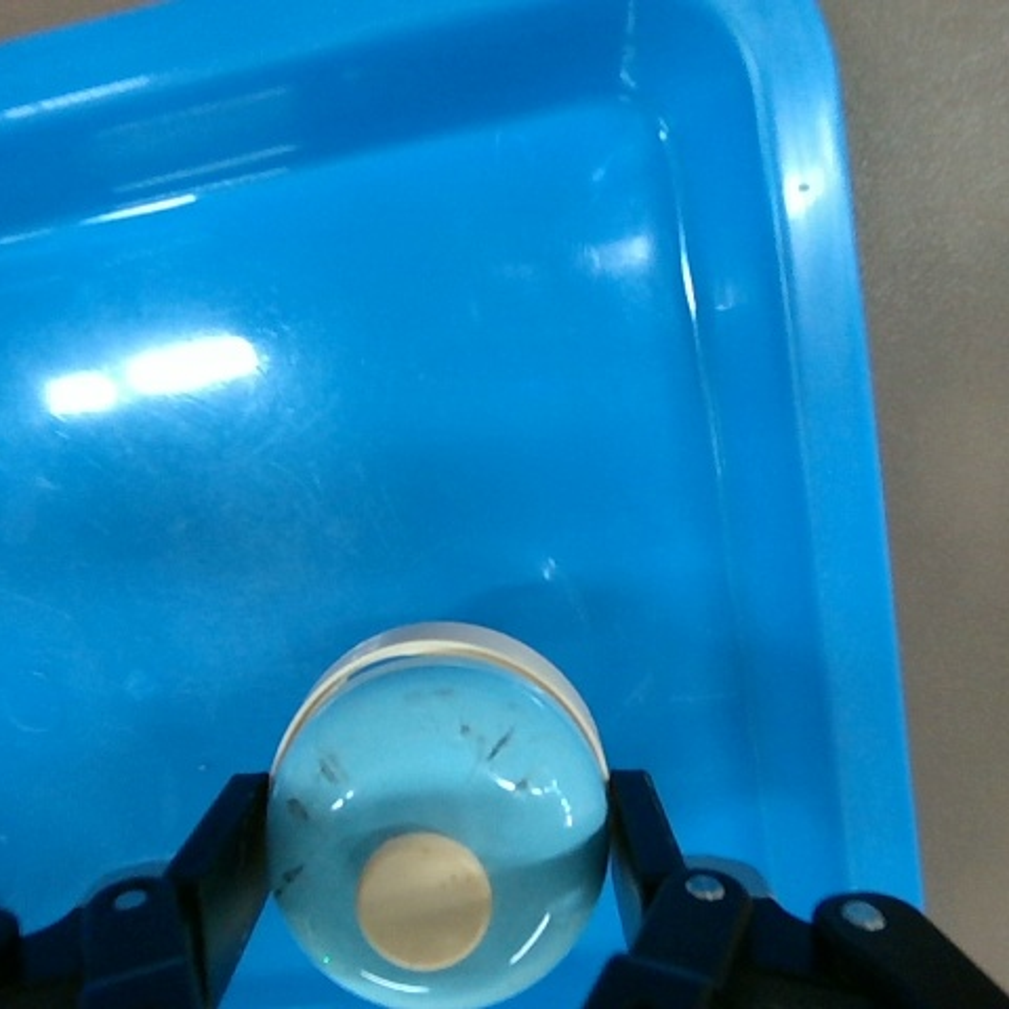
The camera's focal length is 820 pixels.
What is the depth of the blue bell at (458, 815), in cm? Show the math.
True size ≈ 5.4 cm
Edges: (268, 815), (608, 815)
Size in pixels = 608 - 268 = 340 px
Depth = focal length · true size / size in pixels = 820 · 5.4 / 340 = 13.0 cm
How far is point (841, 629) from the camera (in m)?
0.148
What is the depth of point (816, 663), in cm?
15.2
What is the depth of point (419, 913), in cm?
11.6
